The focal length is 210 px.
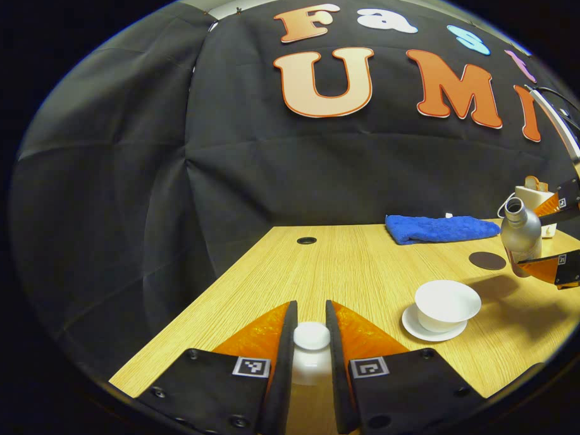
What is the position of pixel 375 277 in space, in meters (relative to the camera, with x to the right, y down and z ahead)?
(0.157, 0.127, 0.338)

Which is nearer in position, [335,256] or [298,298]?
[298,298]

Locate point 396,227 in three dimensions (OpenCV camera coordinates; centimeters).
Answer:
(29.8, 3.3, 51.0)

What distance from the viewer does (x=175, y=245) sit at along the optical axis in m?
0.540

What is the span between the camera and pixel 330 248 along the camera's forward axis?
500 millimetres

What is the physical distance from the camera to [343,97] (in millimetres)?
488

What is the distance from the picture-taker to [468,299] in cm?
14.7

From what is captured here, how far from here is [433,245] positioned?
0.417 metres

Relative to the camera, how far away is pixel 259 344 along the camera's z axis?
8.3 cm

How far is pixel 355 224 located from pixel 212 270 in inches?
21.63

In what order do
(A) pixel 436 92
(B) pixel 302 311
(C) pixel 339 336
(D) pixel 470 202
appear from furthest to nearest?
(D) pixel 470 202
(A) pixel 436 92
(B) pixel 302 311
(C) pixel 339 336

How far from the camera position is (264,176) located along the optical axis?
621mm

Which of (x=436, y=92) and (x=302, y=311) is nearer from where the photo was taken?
(x=302, y=311)

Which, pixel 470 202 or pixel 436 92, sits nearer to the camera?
pixel 436 92

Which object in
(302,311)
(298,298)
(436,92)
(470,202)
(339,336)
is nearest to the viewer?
(339,336)

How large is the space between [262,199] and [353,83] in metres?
0.511

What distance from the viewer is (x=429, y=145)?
18.72 inches

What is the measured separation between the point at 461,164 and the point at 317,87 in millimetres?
541

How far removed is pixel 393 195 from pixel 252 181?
1.460ft

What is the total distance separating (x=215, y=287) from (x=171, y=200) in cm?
34.5

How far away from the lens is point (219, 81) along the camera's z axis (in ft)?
1.684

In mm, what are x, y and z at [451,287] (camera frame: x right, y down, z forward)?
(199, 100, 179)

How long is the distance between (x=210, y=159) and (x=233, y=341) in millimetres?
627
